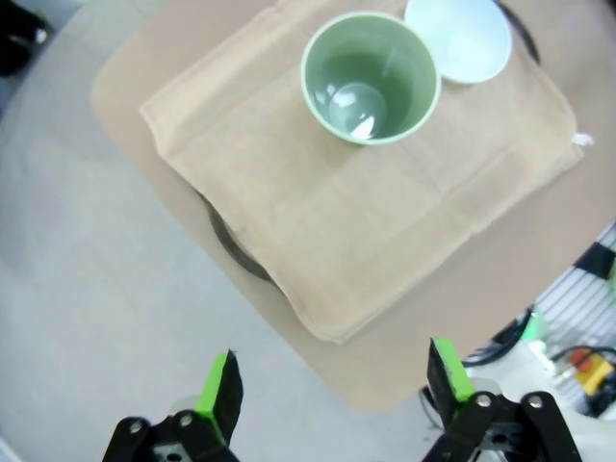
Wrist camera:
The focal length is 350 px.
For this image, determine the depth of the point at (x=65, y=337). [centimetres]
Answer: 143.4 centimetres or so.
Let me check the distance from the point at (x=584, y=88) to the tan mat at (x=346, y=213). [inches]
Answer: My estimate is 14.3 inches.
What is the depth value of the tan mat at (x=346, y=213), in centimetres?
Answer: Estimated at 36.9 centimetres.
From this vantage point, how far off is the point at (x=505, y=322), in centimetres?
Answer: I'd estimate 39.3 centimetres.
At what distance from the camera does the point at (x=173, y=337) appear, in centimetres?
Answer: Approximately 139.7 centimetres.
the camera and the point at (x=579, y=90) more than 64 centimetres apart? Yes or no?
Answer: No.
